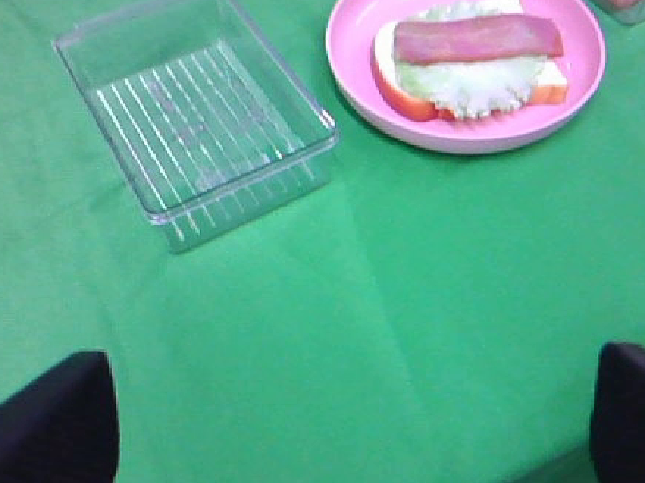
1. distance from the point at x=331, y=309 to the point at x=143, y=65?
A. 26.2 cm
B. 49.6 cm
A. 26.2 cm
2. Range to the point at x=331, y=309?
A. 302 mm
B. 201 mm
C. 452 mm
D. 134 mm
C. 452 mm
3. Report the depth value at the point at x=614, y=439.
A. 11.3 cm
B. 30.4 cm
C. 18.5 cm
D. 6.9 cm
A. 11.3 cm
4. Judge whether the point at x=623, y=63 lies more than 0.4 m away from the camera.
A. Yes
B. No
A. Yes
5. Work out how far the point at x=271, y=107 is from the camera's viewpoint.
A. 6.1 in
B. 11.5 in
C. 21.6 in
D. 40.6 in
C. 21.6 in
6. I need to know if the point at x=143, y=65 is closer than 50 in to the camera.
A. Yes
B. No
A. Yes
